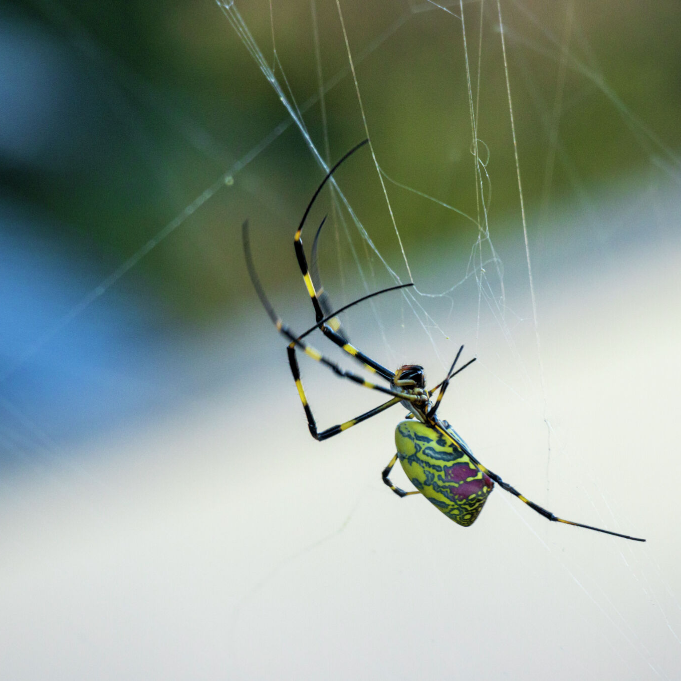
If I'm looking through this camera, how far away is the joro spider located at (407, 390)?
About 10.1 centimeters.
